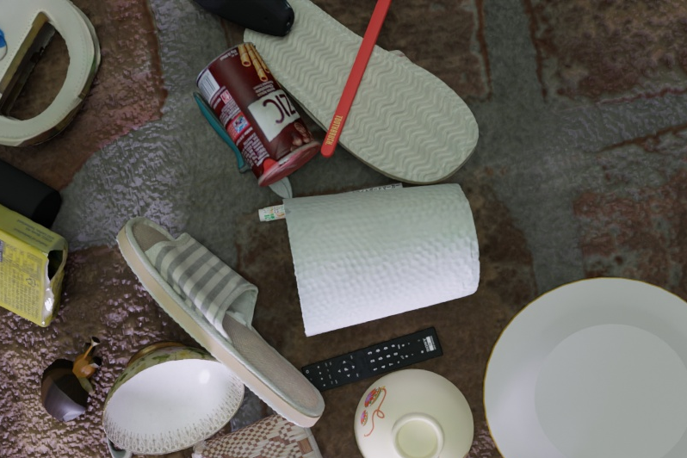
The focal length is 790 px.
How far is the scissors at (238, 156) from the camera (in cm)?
81.6
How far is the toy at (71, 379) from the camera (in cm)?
83.1
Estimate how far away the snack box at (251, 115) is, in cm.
76.9
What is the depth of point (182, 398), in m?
0.765
